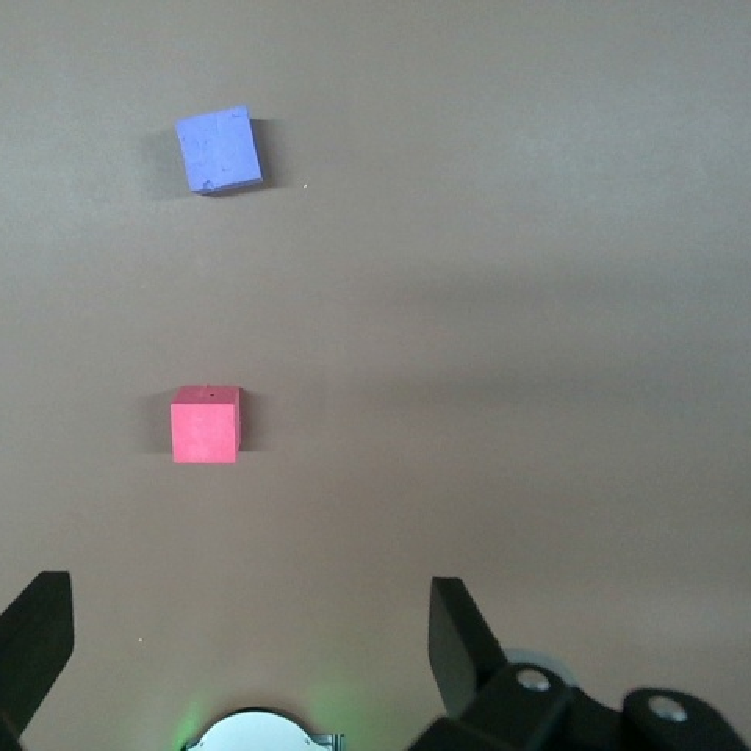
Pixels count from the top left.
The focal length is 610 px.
Q: To pick up the red-pink cube at (205, 424), how wide is it across, in inches? Tell me briefly.
A: Best guess: 2.5 inches.
Q: The purple cube at (218, 150) and the red-pink cube at (205, 424): distance, in inches? Answer in a sentence.
A: They're about 9.6 inches apart.
